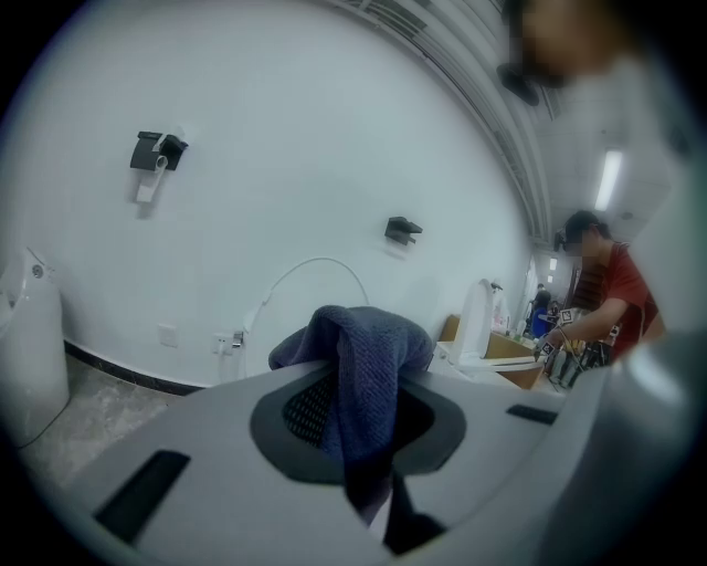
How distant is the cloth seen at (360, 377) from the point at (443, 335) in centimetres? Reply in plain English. Approximately 150.7cm.
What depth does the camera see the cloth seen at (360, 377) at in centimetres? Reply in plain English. About 7.0cm from the camera.
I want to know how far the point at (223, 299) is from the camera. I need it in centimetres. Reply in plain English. Depth: 54.5cm.
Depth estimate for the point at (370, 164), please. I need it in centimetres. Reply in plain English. About 71.2cm.
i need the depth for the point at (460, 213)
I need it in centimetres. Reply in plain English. Approximately 113.2cm.
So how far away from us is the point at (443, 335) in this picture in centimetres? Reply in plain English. 129.3cm from the camera.
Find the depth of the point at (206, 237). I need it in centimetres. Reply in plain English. 47.5cm, roughly.
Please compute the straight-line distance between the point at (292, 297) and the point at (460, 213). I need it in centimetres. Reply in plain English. I get 135.2cm.
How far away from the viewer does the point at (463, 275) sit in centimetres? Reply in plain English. I'd say 131.7cm.
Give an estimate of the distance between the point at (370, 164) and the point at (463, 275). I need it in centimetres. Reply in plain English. I get 119.2cm.
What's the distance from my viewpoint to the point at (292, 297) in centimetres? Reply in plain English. Close to 39.0cm.
